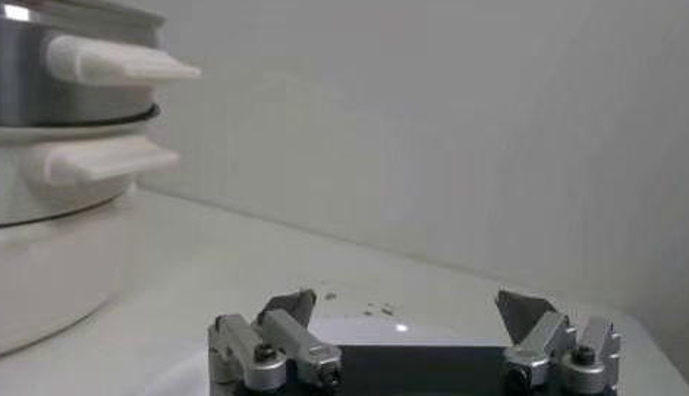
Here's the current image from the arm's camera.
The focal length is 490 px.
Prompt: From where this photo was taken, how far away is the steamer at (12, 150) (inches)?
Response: 10.8

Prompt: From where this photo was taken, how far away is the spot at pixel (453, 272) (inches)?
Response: 22.6

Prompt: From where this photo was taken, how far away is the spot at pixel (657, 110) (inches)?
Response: 19.3

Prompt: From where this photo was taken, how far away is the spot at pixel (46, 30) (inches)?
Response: 10.6

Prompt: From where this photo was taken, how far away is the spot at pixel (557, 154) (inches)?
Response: 20.7

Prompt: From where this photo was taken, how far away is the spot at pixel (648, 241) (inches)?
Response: 20.5

